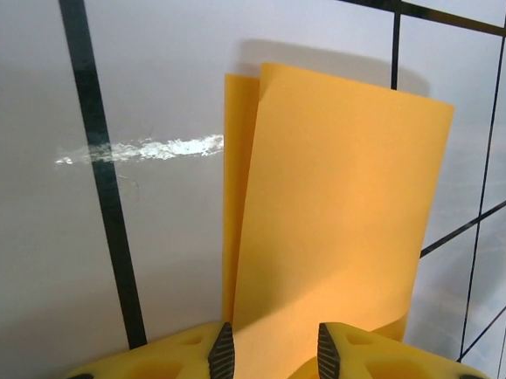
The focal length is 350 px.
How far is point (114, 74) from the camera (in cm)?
6.4
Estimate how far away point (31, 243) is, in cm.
6.1
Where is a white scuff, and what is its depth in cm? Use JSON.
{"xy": [140, 150], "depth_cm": 7.0}
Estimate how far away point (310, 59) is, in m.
0.094
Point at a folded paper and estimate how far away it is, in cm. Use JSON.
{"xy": [342, 218], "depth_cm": 11.3}
